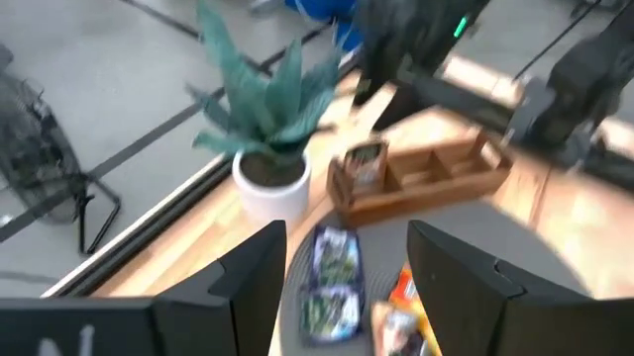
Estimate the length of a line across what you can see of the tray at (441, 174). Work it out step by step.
True size ≈ 25.8 cm
Opposite edges: (330, 196), (511, 162)
Size in the image = √((511 − 330)² + (196 − 162)²) = 184 px
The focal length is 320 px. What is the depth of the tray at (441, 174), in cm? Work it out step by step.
Distance = focal length × true size ÷ size in the image = 320 × 25.8 ÷ 184 = 44.9 cm
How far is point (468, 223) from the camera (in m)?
0.440
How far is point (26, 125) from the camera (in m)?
1.031
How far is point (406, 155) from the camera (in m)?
0.459
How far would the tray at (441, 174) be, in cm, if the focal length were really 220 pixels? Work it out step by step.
Distance = focal length × true size ÷ size in the image = 220 × 25.8 ÷ 184 = 30.8 cm
